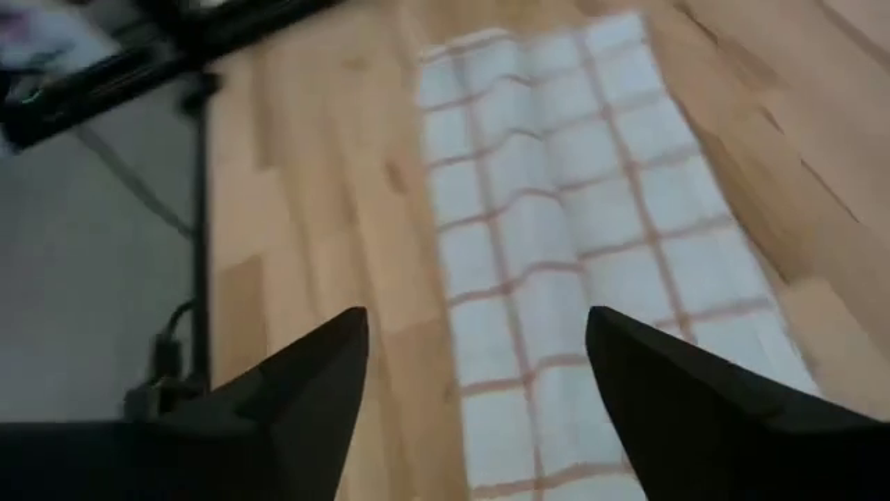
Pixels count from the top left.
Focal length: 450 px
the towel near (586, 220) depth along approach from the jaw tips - 0.212 meters
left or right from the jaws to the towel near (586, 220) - right
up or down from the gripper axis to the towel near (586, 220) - down
